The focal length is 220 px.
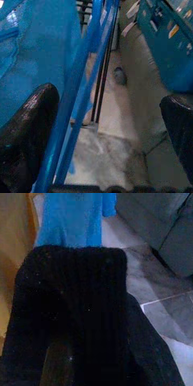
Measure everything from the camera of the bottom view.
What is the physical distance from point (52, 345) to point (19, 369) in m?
0.03

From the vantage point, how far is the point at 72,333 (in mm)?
59

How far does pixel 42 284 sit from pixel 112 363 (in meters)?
0.03

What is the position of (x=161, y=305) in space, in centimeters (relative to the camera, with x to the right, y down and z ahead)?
(25.7, 6.4, 88.3)

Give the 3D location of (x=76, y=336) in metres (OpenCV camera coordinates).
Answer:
(-0.005, 0.013, 0.059)

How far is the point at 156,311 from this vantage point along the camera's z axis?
34.11 inches

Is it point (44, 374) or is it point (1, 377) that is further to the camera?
point (1, 377)

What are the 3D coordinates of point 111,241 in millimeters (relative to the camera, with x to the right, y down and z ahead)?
(68, -218, 999)

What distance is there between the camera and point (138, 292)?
0.89 metres

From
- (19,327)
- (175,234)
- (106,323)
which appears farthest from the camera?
(175,234)

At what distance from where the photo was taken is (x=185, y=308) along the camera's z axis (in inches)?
35.13

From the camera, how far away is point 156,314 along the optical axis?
2.826ft

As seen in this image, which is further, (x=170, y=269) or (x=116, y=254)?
(x=170, y=269)

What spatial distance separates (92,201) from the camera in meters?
0.12

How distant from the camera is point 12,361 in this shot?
87 mm

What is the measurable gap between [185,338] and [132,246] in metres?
0.45

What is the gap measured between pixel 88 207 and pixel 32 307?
0.228 ft

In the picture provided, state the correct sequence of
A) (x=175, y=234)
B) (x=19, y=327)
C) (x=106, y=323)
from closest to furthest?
(x=106, y=323) < (x=19, y=327) < (x=175, y=234)

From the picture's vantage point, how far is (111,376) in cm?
5.9

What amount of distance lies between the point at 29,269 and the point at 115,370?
0.129 ft

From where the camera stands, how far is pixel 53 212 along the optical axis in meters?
0.10

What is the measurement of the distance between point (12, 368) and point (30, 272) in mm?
45

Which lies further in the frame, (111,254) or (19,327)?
(19,327)
